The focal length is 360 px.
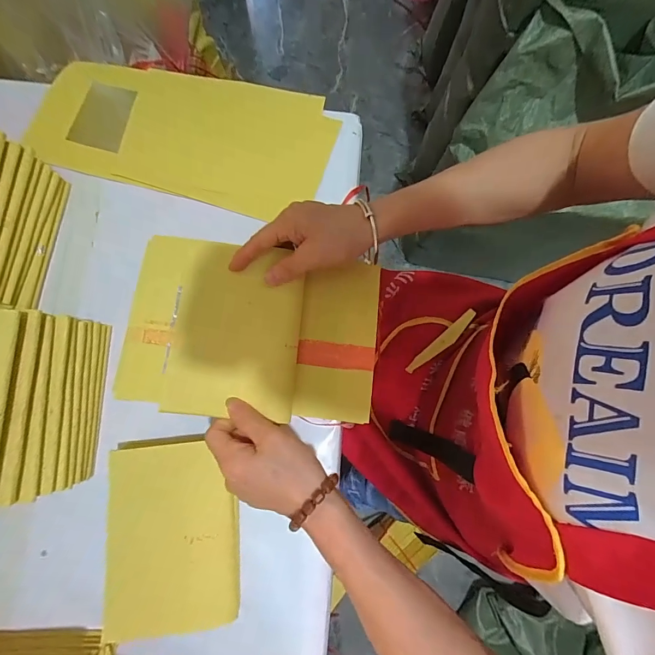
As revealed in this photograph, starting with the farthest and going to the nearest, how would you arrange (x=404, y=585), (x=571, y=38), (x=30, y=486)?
(x=571, y=38) → (x=30, y=486) → (x=404, y=585)

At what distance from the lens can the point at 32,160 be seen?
38.1 centimetres

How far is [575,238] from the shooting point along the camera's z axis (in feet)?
2.16

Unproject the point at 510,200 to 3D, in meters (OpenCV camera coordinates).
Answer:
(0.160, -0.111, 0.317)

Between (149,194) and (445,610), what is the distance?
50.2 centimetres

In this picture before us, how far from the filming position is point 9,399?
11.27 inches

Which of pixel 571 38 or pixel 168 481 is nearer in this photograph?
pixel 168 481

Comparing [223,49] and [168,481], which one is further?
[223,49]

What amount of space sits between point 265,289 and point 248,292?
0.02 meters

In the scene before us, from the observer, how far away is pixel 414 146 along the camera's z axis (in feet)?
4.84

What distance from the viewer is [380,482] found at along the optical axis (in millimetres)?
551

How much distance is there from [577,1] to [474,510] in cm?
88.0

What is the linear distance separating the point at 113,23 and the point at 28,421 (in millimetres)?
590

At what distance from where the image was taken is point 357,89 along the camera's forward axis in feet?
4.95

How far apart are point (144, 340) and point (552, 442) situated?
0.33 metres

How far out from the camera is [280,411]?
0.32 m

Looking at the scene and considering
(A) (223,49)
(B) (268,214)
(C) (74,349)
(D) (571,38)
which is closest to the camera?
(C) (74,349)

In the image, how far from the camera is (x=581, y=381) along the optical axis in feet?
0.61

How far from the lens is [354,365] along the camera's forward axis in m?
0.34

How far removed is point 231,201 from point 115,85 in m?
0.19

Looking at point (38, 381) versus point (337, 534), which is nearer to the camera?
point (337, 534)

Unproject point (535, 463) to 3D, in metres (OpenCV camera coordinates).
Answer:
(0.113, 0.074, 0.198)

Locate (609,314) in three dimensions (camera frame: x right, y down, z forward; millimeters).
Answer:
(145, -7, 186)
